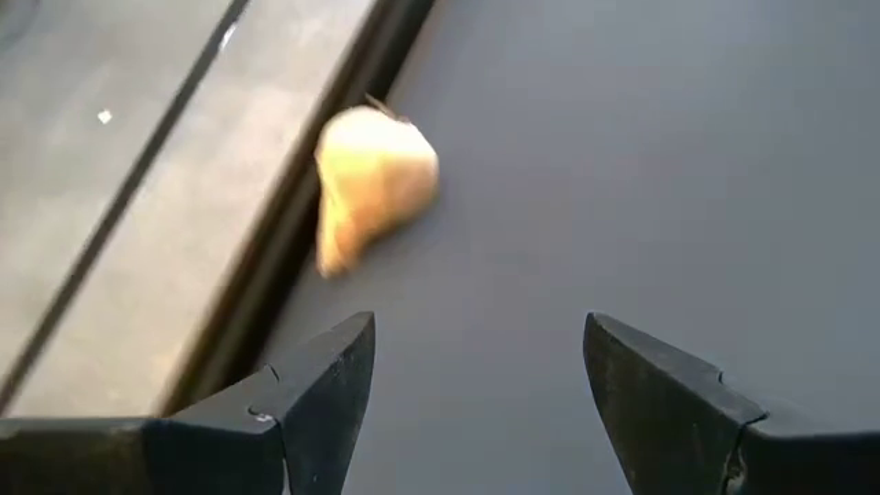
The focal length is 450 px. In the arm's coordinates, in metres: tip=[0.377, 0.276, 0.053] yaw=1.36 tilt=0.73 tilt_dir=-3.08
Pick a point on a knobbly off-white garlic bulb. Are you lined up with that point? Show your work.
Knobbly off-white garlic bulb: pixel (374, 179)
Spot straight below the gripper: (510, 356)
Error right in the picture ≈ -0.041 m
Error up in the picture ≈ 0.060 m
Picture right, in the arm's axes = (cos(yaw), sin(yaw)) = (cos(1.36), sin(1.36)) = (0.209, 0.978)
Picture up, in the arm's axes = (-sin(yaw), cos(yaw)) = (-0.978, 0.209)
Move = error right · picture right + error up · picture up = -0.041 · (0.209, 0.978) + 0.060 · (-0.978, 0.209) = (-0.067, -0.028) m
Target = tip + move = (0.377, 0.276) + (-0.067, -0.028) = (0.310, 0.248) m
Length of the move = √((-0.067)² + (-0.028)²) = 0.073 m
Lined up (within 0.02 m)? 0.073 ≥ 0.02, so no
